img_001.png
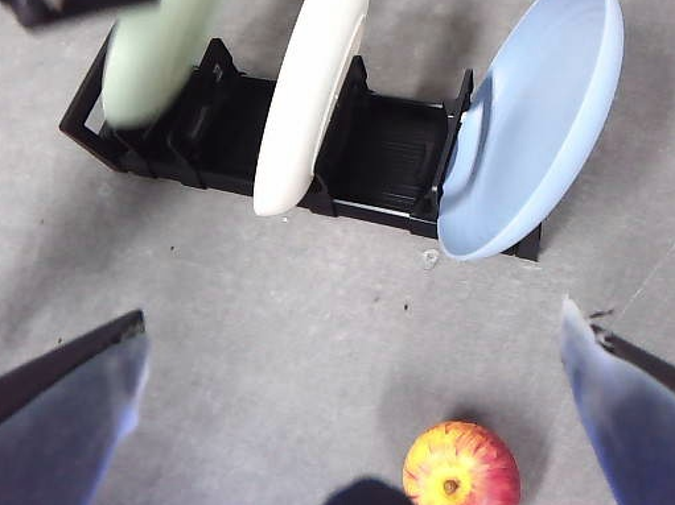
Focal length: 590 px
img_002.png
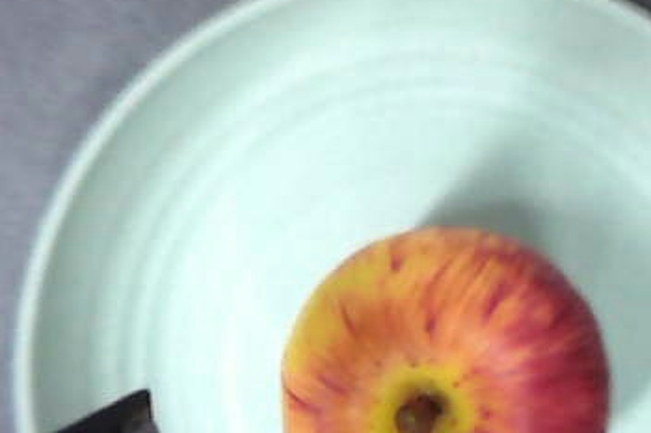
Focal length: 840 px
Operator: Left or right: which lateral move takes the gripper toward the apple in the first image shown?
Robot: Right.
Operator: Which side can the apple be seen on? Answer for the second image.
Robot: Right.
